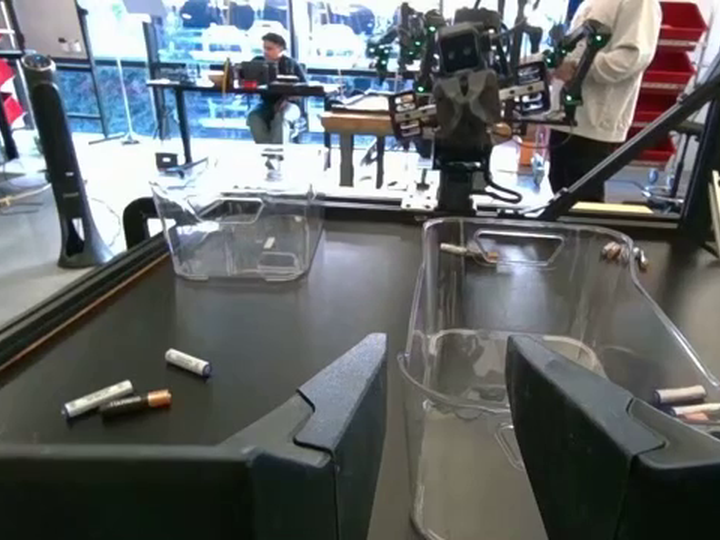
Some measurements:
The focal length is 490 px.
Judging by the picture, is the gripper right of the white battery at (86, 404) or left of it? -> right
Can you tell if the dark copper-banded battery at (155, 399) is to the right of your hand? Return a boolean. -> false
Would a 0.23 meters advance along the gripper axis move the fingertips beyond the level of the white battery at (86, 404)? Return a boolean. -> true
